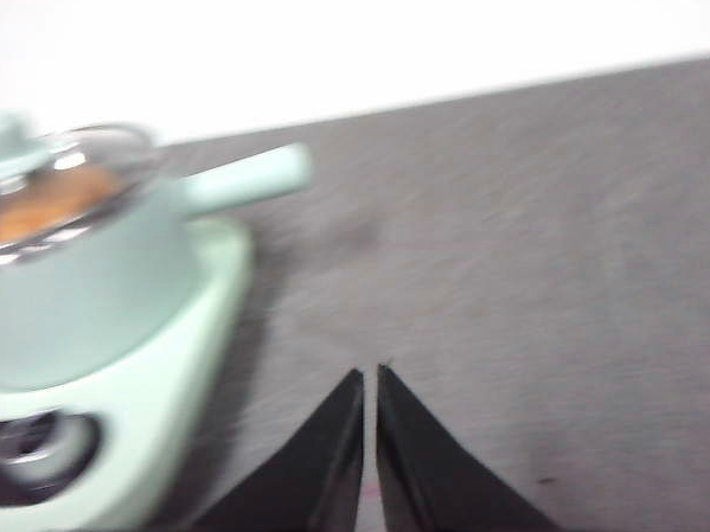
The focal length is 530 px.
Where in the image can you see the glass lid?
(62, 166)

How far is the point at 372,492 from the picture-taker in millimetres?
281

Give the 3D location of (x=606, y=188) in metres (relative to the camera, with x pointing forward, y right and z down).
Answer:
(0.473, 0.224, -0.069)

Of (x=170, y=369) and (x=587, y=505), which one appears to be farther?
(x=170, y=369)

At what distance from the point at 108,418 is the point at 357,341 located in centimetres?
16.0

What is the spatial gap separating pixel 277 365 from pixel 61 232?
15.9 cm

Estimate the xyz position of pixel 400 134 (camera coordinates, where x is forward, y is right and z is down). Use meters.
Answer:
(0.648, 0.055, -0.161)

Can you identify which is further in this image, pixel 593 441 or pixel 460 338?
pixel 460 338

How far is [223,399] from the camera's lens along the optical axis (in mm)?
351

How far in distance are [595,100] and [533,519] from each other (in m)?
0.661

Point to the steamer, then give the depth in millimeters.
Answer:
(87, 283), 289 millimeters

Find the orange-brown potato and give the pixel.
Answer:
[44,206]

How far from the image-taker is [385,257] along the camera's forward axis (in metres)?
0.447

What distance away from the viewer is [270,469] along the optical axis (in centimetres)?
8.1

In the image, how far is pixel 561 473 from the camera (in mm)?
271

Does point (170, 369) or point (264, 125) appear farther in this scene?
point (264, 125)

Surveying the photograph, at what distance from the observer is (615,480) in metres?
0.263

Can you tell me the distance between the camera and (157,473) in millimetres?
264

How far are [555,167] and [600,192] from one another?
63 mm

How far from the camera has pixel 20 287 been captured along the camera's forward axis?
10.70 inches
